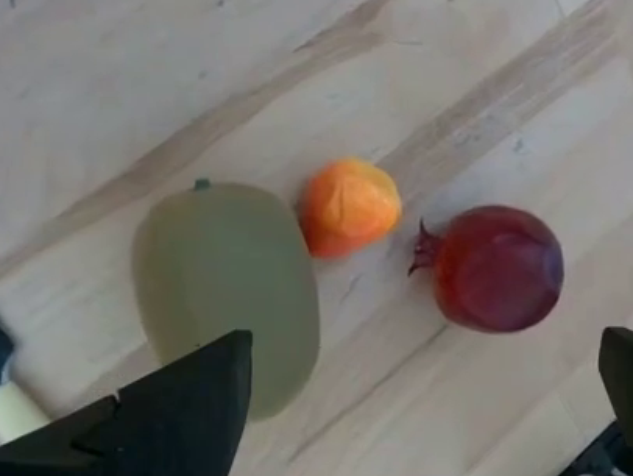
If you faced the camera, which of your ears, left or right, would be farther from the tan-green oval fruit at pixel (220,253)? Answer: left
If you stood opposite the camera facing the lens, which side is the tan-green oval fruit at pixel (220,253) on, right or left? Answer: right
